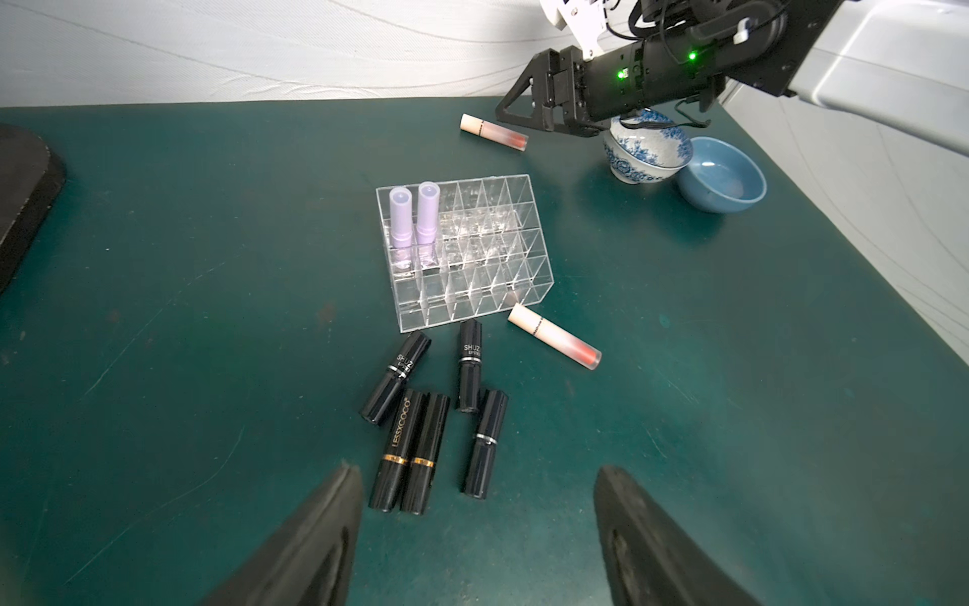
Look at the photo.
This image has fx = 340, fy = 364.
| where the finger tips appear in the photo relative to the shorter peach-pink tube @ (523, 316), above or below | below |
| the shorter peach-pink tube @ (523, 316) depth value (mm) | 321 |
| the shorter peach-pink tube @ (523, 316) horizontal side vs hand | right |
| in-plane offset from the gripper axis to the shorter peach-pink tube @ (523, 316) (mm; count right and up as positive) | [42, -75] |
